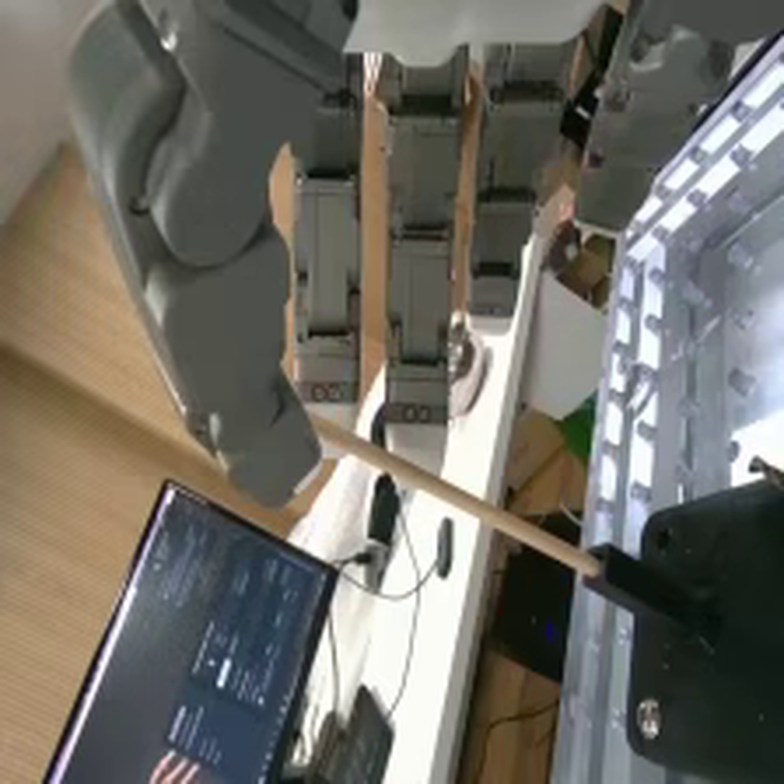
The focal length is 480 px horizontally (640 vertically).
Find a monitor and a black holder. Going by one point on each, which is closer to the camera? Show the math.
Monitor: at (194, 649), depth ≈ 77.6 cm
Black holder: at (701, 614), depth ≈ 16.0 cm
Depths: 16.0 < 77.6
Closer to the camera: black holder
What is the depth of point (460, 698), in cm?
49.0
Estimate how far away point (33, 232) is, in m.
2.477
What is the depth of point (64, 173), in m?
2.578
